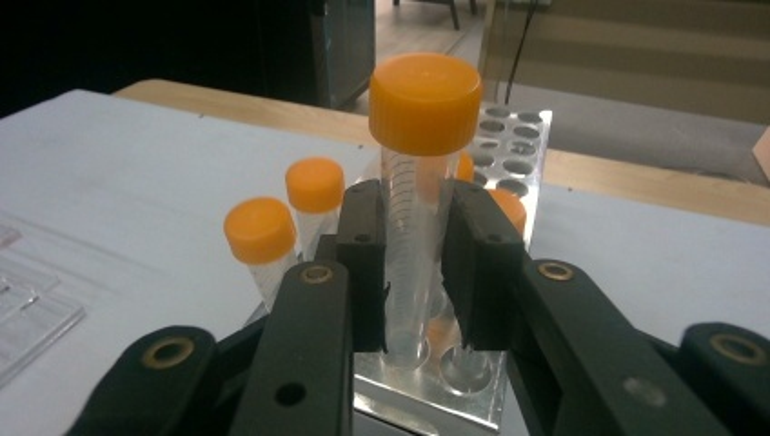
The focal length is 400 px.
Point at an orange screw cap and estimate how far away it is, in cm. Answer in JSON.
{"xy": [424, 84], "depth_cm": 6.4}
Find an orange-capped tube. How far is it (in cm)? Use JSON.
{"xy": [260, 231], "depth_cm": 11.9}
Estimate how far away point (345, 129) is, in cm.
46.5
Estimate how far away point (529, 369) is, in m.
0.07
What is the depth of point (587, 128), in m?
1.87
